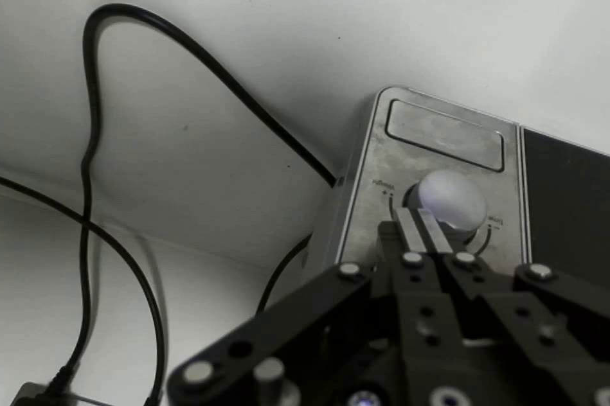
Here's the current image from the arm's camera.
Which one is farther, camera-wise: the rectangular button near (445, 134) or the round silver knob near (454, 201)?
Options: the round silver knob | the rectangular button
the rectangular button
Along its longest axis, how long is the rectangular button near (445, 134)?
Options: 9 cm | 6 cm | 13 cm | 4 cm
6 cm
